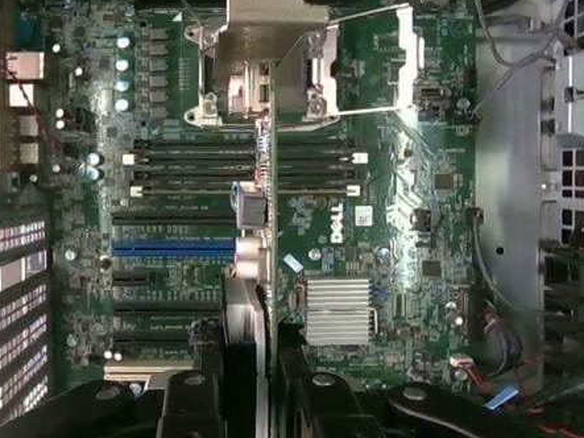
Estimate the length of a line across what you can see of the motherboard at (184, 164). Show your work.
Physical size: about 29.9 cm
Opposite edges: (24, 165), (474, 163)
Apparent size = sqrt((474 - 24)^2 + (165 - 163)^2) = 450 px
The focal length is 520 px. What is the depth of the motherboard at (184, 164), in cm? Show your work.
Depth = focal length * physical size / apparent size = 520 * 29.9 / 450 = 34.6 cm
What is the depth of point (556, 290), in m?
0.294
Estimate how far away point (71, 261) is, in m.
0.353
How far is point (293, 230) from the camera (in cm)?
34.9
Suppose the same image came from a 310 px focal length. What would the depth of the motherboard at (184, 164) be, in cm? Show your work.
Depth = focal length * physical size / apparent size = 310 * 29.9 / 450 = 20.6 cm
